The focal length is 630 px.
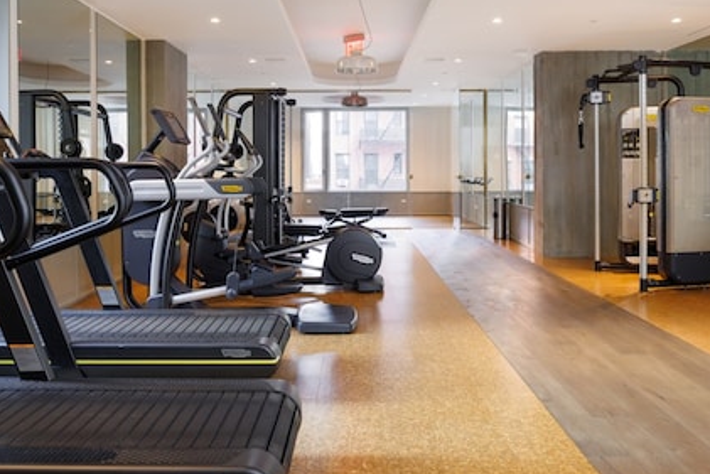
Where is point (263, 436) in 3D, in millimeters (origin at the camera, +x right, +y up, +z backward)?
(-289, -637, -2082)

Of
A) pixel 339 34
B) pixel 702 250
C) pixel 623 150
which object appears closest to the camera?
pixel 702 250

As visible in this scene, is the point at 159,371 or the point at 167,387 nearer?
the point at 167,387

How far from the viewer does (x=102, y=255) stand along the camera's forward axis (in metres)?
4.11

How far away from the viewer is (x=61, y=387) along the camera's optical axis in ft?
8.39

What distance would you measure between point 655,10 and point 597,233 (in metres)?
2.58

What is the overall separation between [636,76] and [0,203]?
22.7 ft

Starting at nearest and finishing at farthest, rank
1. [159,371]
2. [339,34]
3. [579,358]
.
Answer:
1. [159,371]
2. [579,358]
3. [339,34]

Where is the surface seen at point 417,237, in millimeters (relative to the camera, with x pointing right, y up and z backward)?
(1159, 7, -11573)

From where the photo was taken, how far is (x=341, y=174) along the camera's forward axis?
55.4 feet

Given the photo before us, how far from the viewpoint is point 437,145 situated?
55.3 ft

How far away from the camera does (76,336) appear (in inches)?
137

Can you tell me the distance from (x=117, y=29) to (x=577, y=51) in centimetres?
584

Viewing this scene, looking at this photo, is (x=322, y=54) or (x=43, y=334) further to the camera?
(x=322, y=54)

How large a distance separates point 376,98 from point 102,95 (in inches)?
340

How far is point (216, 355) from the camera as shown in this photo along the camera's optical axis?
10.6 feet

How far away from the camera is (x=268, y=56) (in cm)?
925

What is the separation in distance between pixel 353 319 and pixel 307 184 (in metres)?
12.3

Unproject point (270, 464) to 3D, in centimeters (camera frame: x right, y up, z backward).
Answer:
(-25, -67, -192)

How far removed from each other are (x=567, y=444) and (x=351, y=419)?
97cm

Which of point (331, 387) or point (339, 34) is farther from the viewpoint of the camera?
point (339, 34)

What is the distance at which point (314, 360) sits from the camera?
156 inches

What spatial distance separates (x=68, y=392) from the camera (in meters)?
2.52
